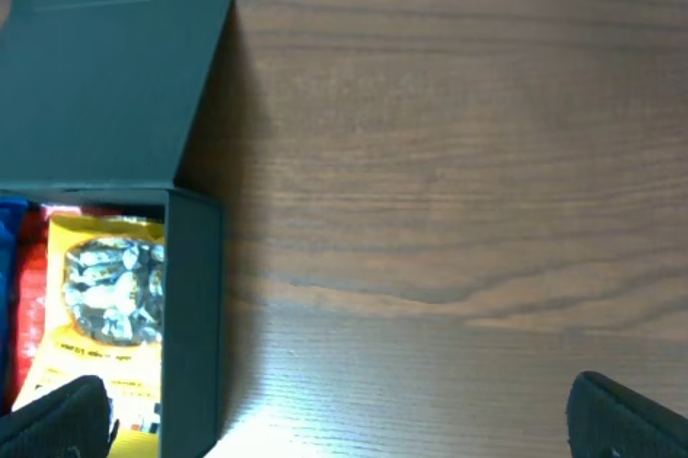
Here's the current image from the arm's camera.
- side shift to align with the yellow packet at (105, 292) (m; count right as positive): -0.150
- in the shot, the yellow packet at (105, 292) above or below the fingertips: above
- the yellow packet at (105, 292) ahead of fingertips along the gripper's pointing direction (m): 0.194
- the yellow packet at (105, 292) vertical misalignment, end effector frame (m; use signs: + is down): 0.091
